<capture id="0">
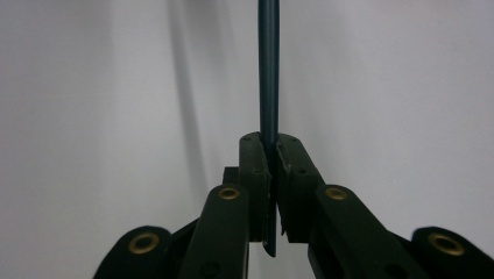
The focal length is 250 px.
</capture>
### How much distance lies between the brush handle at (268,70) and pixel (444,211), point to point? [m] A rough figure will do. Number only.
0.16

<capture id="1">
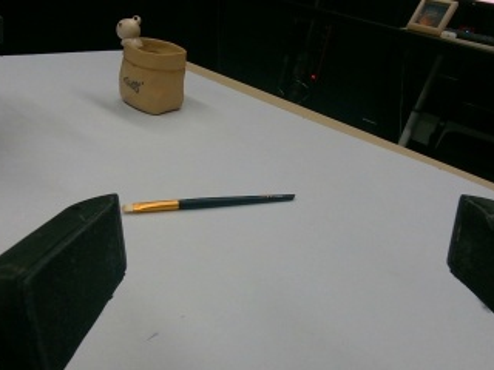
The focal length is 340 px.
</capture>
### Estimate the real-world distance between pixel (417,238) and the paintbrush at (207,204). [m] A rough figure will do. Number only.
0.19

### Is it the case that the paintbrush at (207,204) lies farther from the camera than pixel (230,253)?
Yes.

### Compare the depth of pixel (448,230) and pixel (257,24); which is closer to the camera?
pixel (448,230)

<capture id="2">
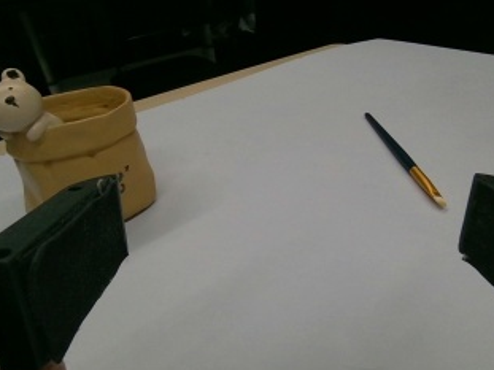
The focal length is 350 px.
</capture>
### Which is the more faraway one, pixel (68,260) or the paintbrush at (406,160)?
paintbrush at (406,160)

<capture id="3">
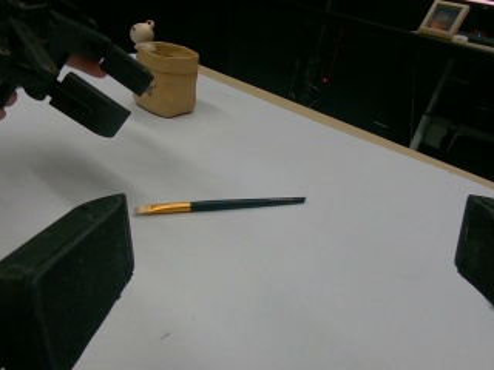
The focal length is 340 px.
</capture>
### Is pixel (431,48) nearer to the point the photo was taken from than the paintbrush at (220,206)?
No.

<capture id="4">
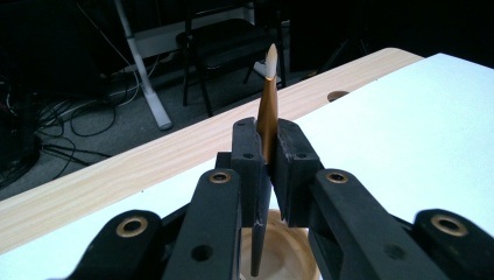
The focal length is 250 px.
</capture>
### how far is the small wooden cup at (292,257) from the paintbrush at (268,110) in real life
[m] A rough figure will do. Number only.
0.13

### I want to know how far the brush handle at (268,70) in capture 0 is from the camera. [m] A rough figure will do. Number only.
0.08

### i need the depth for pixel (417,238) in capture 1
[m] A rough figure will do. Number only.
0.29

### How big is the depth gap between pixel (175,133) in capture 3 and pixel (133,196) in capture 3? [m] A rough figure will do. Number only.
0.11

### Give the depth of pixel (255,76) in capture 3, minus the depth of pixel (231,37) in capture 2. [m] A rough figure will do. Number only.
0.56

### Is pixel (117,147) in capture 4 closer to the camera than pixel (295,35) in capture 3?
Yes.

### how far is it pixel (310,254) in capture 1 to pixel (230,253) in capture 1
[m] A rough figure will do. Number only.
0.06

